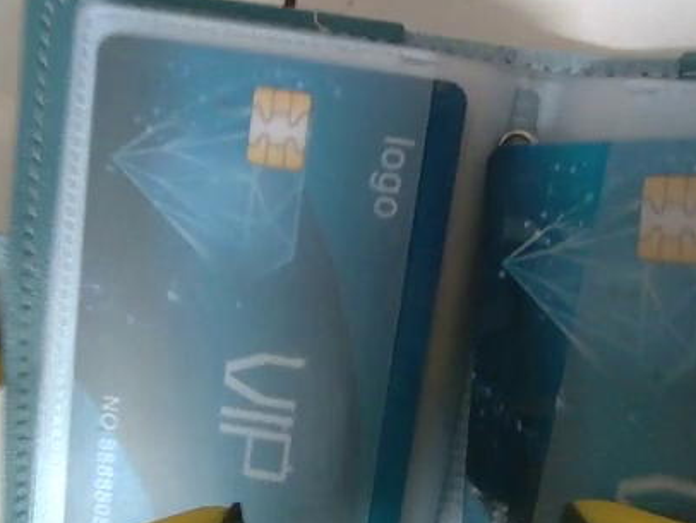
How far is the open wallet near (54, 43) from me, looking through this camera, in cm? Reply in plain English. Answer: In this image, the depth of the open wallet near (54, 43) is roughly 10.5 cm.
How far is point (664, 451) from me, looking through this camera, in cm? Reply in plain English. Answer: In this image, the depth of point (664, 451) is roughly 8.2 cm.
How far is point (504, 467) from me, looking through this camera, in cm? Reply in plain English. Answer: In this image, the depth of point (504, 467) is roughly 9.6 cm.
